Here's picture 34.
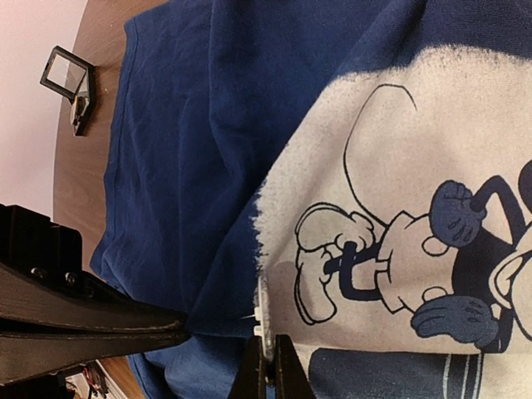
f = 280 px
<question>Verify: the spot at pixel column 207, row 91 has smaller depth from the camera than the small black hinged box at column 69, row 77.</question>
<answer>yep</answer>
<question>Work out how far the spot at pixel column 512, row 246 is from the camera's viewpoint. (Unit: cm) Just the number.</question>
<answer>7.3</answer>
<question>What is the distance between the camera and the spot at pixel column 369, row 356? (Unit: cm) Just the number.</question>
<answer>10.0</answer>
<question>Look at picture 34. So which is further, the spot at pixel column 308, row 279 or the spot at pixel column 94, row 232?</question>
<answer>spot at pixel column 94, row 232</answer>
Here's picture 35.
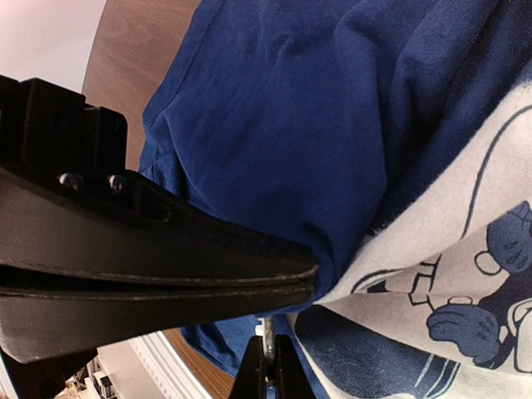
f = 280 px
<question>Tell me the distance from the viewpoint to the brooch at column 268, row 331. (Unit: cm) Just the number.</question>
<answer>8.2</answer>
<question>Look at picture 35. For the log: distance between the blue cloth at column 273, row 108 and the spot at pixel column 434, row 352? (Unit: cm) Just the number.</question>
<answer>13.8</answer>
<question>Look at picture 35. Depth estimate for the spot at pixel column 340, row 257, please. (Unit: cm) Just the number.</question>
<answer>9.7</answer>
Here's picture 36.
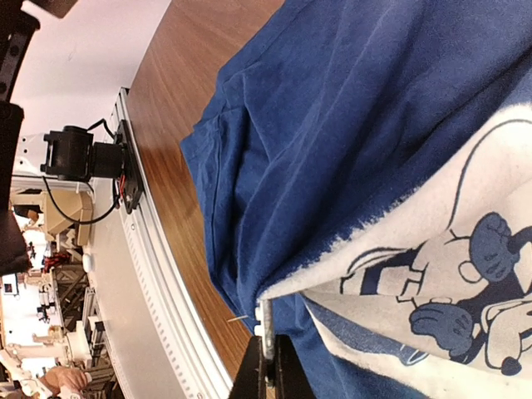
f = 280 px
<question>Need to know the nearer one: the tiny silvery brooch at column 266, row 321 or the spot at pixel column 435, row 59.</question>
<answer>tiny silvery brooch at column 266, row 321</answer>
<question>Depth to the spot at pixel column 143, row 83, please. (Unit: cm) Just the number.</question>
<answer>45.3</answer>
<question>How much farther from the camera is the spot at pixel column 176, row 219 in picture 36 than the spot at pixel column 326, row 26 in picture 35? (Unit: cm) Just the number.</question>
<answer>20.3</answer>
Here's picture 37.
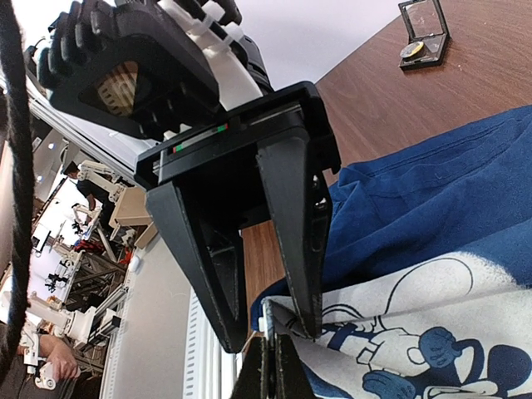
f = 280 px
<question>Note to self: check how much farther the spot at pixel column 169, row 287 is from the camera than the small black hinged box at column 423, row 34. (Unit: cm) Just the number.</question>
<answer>18.2</answer>
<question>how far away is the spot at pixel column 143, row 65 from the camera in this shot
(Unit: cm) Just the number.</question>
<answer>6.1</answer>
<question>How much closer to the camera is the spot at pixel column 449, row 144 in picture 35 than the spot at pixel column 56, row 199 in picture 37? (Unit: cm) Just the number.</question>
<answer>296.0</answer>
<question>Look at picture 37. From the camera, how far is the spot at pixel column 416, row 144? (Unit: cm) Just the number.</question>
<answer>27.9</answer>
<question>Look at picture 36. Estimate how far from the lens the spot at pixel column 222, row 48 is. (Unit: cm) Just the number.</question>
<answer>28.1</answer>
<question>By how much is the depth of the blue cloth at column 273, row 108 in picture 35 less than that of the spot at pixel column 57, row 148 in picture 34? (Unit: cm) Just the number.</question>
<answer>29.4</answer>
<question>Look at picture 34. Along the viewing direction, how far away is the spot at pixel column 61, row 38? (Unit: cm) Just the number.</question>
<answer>43.0</answer>
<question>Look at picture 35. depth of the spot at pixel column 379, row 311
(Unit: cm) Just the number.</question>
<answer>10.1</answer>
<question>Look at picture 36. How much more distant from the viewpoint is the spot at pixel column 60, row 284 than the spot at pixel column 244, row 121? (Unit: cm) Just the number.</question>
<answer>259.8</answer>
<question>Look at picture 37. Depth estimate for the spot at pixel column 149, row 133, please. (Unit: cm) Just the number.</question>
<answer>8.9</answer>
